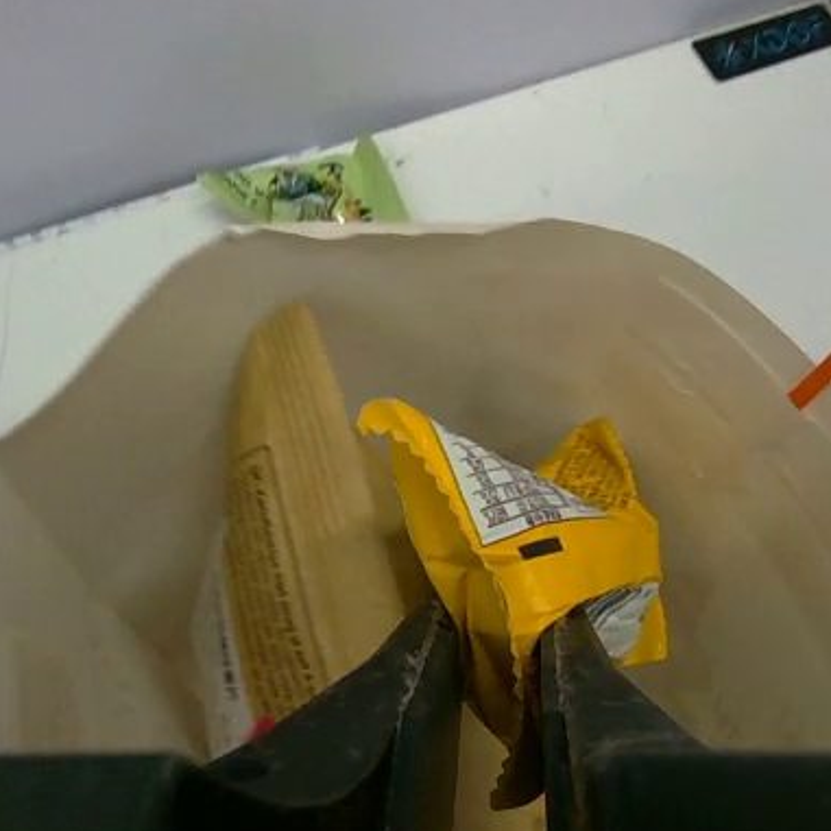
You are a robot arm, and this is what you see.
the green packet at pixel (347, 186) lateral offset from jaws: Left: 97 mm
the green packet at pixel (347, 186) forward separation from the gripper tips along the tool axis: 339 mm
range to the yellow packet at pixel (518, 546) from gripper tips: 26 mm
